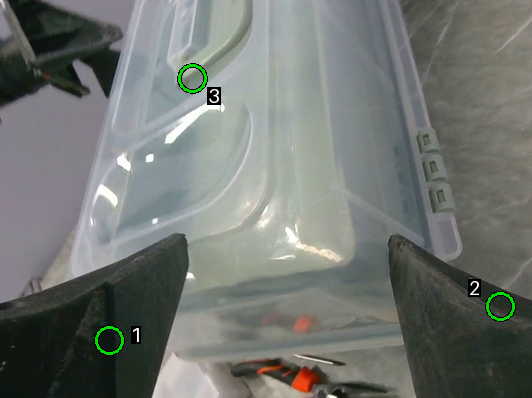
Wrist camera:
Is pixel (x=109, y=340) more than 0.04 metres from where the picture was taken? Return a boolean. true
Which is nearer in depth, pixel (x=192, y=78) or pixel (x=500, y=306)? pixel (x=500, y=306)
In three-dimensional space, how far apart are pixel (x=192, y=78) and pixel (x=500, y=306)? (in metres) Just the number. 0.213
